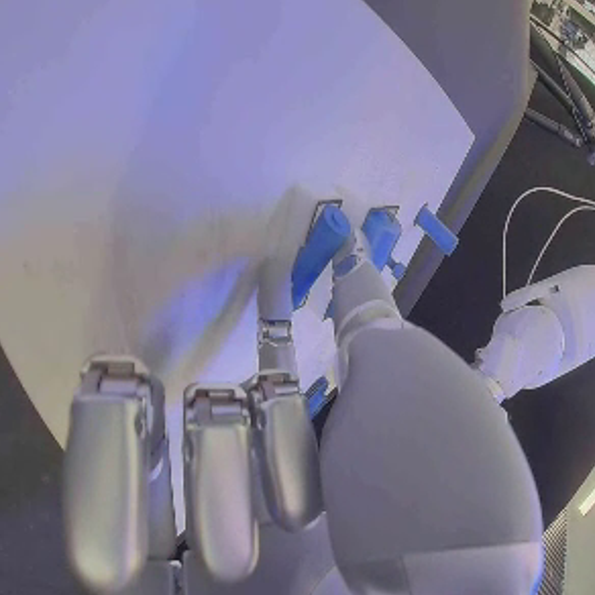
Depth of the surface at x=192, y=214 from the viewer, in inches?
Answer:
3.4 inches
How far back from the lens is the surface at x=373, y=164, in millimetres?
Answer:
151 millimetres
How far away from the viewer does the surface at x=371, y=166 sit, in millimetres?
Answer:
150 millimetres
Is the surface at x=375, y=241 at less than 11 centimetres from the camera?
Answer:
Nope
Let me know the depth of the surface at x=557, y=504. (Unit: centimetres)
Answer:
61.9 centimetres
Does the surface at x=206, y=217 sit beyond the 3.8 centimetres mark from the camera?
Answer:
Yep
